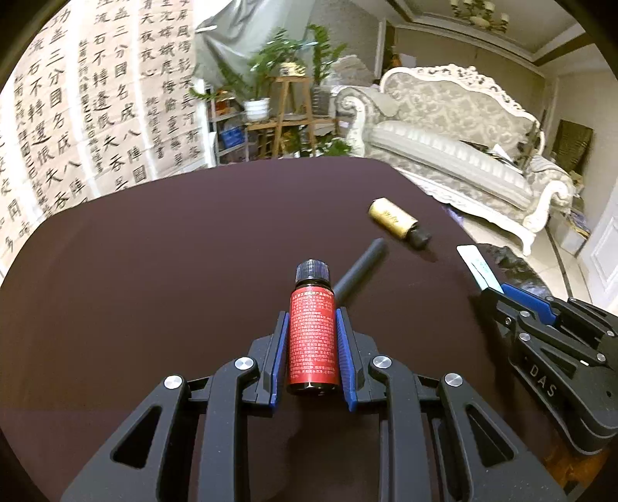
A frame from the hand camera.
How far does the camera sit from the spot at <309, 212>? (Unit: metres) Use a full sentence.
The distance from the camera to the spot at <309, 212> is 0.259 meters.
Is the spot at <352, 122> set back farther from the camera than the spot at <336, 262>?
yep
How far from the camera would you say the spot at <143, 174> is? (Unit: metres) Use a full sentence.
The camera is separated from the spot at <143, 174> by 0.816 meters.
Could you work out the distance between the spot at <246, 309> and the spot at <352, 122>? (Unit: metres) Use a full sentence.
The actual distance between the spot at <246, 309> and the spot at <352, 122> is close to 1.757 meters.
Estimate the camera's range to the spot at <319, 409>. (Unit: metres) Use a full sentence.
The z-distance from the camera to the spot at <319, 409> is 0.117 meters.
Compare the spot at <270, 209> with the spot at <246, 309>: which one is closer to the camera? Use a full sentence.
The nearer to the camera, of the spot at <270, 209> and the spot at <246, 309>, is the spot at <246, 309>.
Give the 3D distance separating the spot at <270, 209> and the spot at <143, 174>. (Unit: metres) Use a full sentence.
The actual distance between the spot at <270, 209> and the spot at <143, 174> is close to 0.965 meters.
